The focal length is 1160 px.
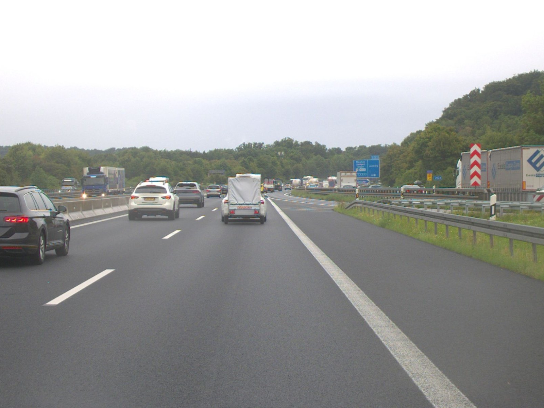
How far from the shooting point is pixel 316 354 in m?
10.6

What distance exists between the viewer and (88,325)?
12233 mm

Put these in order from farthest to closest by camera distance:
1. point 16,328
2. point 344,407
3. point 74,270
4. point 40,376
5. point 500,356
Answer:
point 74,270 → point 16,328 → point 500,356 → point 40,376 → point 344,407

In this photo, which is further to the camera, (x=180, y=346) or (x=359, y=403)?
(x=180, y=346)

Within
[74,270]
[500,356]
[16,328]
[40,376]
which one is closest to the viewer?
[40,376]

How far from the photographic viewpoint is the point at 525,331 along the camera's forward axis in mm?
12301

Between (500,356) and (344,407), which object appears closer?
(344,407)

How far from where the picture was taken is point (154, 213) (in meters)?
48.6

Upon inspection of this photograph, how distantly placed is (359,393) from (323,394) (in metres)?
0.26

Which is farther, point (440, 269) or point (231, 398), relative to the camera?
point (440, 269)

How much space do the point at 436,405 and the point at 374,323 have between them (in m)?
4.75

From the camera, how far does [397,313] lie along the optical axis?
13.9 m

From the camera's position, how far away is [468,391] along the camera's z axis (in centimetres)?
873

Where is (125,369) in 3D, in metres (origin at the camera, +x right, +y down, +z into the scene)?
(-1.21, 1.36, 9.64)

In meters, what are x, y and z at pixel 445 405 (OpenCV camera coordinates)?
(1.20, 1.39, 8.09)

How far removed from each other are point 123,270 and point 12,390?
1151 centimetres

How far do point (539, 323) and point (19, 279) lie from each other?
8.77 metres

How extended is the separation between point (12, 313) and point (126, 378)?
14.6 ft

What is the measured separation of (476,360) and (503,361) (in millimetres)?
271

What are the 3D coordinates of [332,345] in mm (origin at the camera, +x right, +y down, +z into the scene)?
(572, 1345, 11144)

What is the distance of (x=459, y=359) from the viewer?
1027 cm

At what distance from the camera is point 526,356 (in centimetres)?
1047

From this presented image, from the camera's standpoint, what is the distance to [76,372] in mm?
9393
